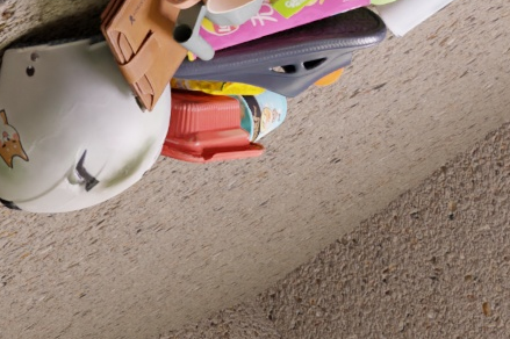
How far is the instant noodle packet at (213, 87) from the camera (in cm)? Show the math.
Opposite edges: (171, 85), (266, 91)
True size ~ 12.1 cm
Size in the image = sqrt((266 - 171)**2 + (91 - 85)**2) = 95 px
Focal length ~ 1070 px
Distance = focal length * true size / size in the image = 1070 * 12.1 / 95 = 136.3 cm
